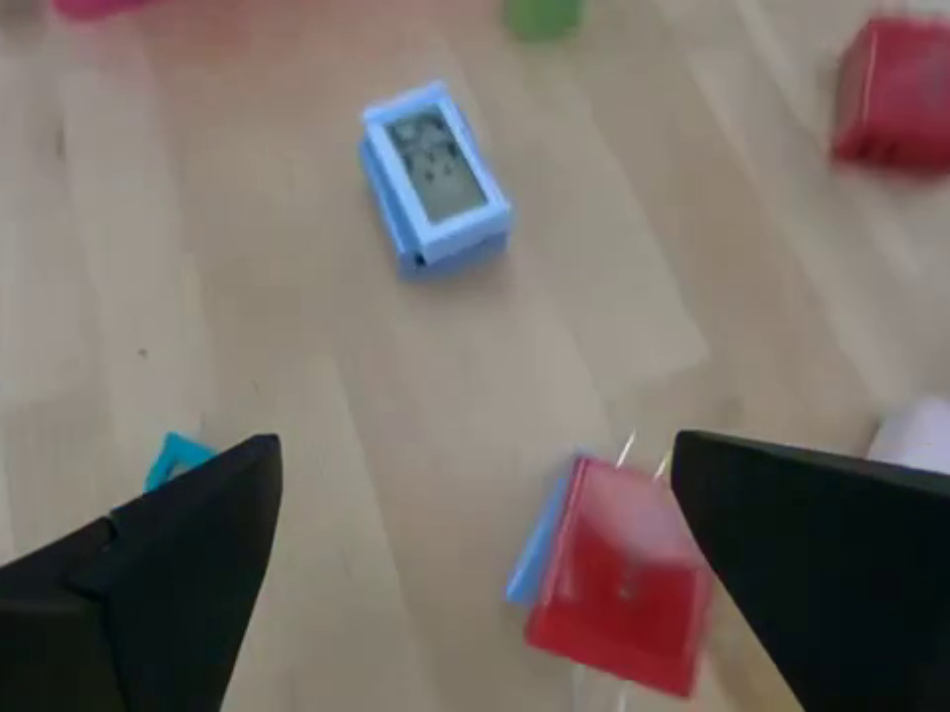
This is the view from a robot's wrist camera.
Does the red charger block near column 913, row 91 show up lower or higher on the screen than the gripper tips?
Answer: Higher.
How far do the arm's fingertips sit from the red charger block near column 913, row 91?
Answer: About 251 mm.
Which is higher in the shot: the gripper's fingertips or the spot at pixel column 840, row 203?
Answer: The spot at pixel column 840, row 203.
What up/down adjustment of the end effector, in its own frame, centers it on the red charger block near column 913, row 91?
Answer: Up: 64 mm.
